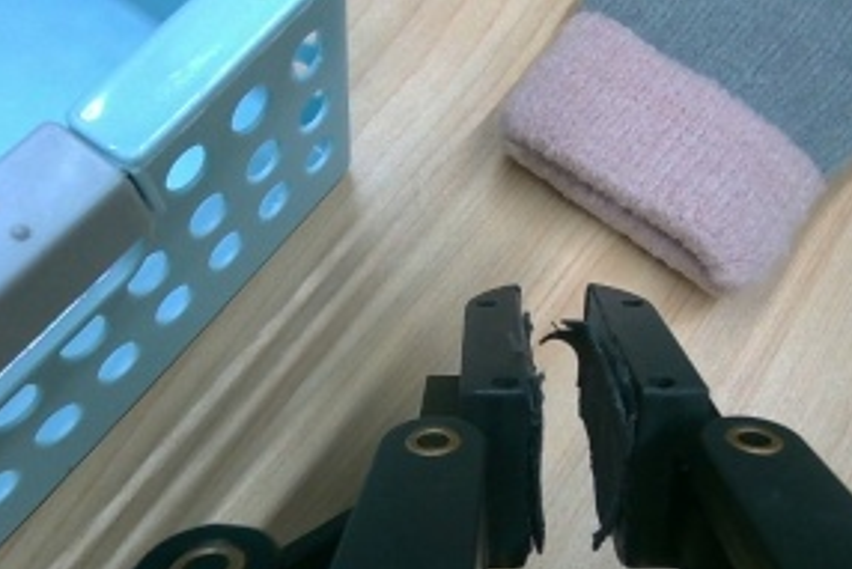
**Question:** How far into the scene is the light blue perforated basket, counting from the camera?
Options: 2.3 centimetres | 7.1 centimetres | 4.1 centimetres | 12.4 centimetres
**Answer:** 7.1 centimetres

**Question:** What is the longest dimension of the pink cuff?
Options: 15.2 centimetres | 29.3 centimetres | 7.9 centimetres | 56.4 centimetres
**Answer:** 7.9 centimetres

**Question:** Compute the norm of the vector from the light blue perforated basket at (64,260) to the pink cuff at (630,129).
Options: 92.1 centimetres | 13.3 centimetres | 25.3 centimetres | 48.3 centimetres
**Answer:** 13.3 centimetres

